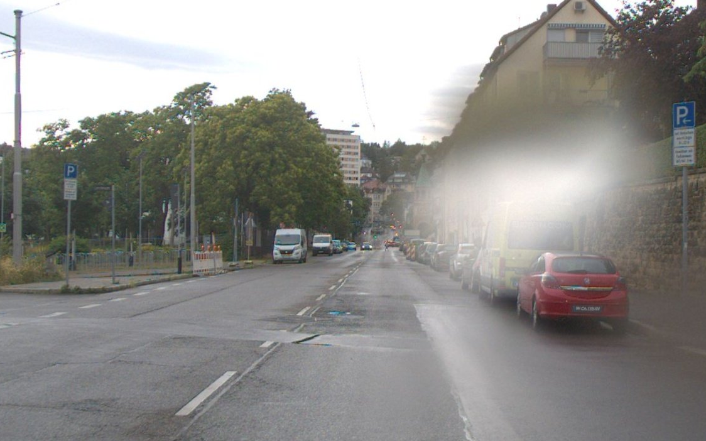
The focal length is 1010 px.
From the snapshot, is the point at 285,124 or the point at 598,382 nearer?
the point at 598,382

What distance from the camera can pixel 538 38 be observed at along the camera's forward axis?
2674 inches

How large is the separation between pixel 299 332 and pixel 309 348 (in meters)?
2.97

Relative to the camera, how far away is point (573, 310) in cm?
1761

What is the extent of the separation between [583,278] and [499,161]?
166 feet

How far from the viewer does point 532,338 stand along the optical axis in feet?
54.0

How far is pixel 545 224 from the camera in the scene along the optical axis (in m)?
23.5

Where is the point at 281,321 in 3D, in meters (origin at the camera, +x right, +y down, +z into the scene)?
(-1.33, 1.81, 19.14)

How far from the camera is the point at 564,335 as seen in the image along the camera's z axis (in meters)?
17.1

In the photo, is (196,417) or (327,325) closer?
(196,417)

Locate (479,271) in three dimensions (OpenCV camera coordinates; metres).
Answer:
(3.61, 1.38, 28.69)

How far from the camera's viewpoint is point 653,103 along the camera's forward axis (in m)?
32.2

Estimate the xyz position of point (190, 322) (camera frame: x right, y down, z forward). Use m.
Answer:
(-3.01, 1.81, 19.07)

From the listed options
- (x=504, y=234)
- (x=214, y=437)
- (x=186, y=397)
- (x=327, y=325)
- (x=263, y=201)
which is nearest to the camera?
(x=214, y=437)

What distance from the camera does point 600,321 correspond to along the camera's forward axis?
17.6m

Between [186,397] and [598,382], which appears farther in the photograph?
[598,382]

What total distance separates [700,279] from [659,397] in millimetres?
15569

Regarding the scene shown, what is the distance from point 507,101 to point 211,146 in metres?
24.7

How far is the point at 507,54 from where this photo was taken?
6770cm

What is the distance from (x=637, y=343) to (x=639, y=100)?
730 inches

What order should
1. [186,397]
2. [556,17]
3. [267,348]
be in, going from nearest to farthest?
[186,397], [267,348], [556,17]

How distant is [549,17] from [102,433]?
63363 millimetres

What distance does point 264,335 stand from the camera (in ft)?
54.3
